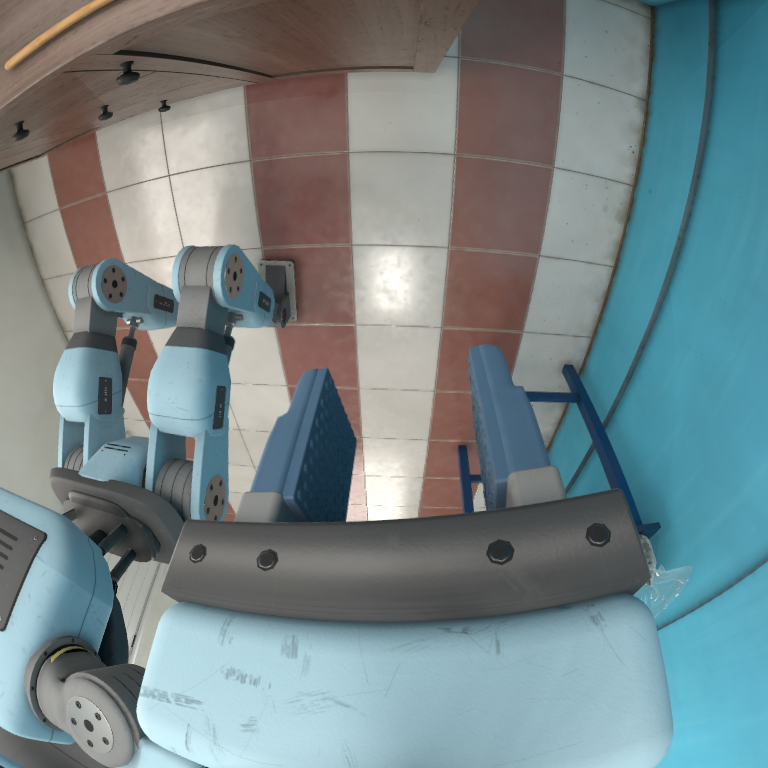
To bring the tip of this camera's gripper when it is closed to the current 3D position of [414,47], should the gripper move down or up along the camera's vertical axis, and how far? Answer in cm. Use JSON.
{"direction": "up", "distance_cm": 59.7}

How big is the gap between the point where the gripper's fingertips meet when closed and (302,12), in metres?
0.46

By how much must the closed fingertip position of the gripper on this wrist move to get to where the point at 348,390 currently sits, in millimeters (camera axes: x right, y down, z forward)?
(-151, 21, 1357)

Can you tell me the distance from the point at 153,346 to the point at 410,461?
1.30m

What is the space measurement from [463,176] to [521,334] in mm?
597

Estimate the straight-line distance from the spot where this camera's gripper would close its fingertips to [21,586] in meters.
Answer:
0.50

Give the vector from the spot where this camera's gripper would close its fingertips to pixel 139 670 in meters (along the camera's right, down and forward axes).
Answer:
(-0.284, 0.318, 0.134)

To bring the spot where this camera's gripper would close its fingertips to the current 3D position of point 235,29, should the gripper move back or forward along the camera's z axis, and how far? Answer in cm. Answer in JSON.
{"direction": "forward", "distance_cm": 15.3}

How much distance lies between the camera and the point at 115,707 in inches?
7.33

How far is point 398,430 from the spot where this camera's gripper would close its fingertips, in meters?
1.51

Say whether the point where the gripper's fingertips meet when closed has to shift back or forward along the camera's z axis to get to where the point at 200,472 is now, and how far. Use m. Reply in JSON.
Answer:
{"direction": "forward", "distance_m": 0.476}

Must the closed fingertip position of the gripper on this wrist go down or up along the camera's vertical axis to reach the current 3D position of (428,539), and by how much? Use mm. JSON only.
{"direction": "down", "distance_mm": 22}

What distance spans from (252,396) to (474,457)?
1.06m

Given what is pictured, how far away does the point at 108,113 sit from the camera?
46.5 cm

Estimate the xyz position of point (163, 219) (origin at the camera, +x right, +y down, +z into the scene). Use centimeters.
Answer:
(-75.8, -56.5, 103.4)

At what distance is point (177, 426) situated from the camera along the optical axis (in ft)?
1.99

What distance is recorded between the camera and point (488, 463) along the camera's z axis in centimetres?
8.2

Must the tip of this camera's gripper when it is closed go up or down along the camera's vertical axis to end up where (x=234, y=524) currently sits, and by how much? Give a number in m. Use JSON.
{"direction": "down", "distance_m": 0.025}

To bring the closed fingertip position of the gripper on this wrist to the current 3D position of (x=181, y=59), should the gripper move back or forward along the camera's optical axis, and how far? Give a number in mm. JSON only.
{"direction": "forward", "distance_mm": 210}

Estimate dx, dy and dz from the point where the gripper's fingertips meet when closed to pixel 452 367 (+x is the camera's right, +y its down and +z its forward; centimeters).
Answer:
(25.0, -6.8, 125.3)
